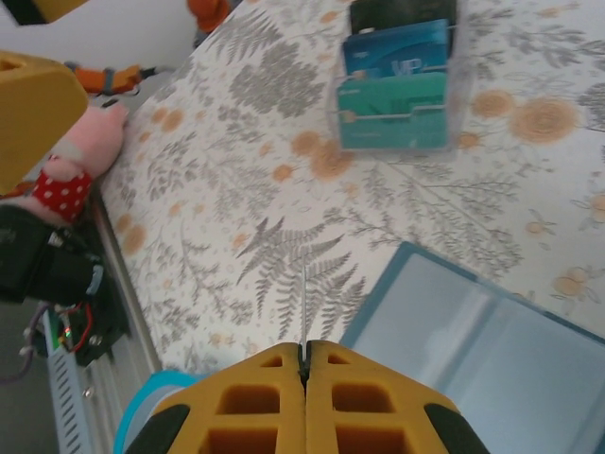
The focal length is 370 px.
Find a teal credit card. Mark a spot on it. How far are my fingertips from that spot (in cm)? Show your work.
Where the fingertips would meet: pixel (305, 362), depth ≈ 9.4 cm
Teal credit card: pixel (389, 113), depth ≈ 30.9 cm
Forward = object depth - fingertip depth = 30.9 - 9.4 = 21.5 cm
Right of the fingertips ≈ 7.1 cm
Down from the fingertips ≈ -12.8 cm
Total distance = √(forward² + right² + down²) = √(21.5² + 7.1² + (-12.8)²) = 26.0 cm
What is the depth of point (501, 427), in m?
0.212
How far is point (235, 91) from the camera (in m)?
0.485
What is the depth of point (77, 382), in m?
0.396
